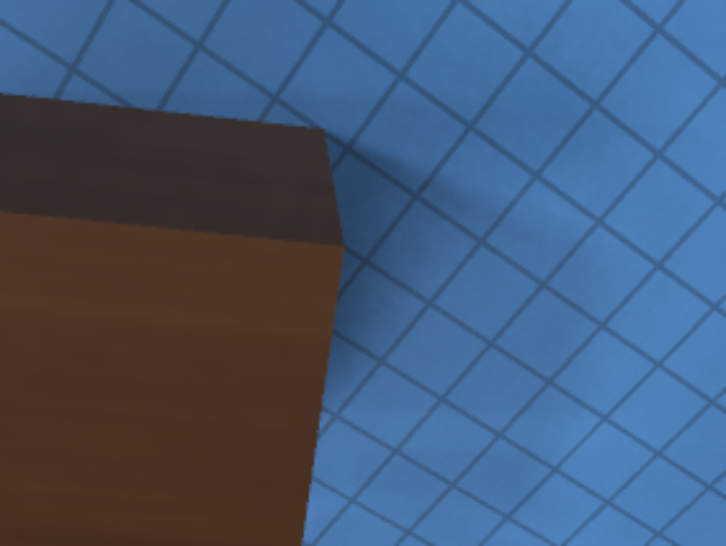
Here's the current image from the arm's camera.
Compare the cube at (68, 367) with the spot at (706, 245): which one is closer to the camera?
the cube at (68, 367)
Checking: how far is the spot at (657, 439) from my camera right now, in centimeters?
Its depth is about 11.5 cm.
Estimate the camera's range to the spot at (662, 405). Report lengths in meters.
Approximately 0.113 m.
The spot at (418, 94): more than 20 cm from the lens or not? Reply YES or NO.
NO.
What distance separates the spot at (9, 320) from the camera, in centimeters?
Estimated at 5.6 cm.
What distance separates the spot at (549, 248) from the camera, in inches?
Estimated at 4.0 in.
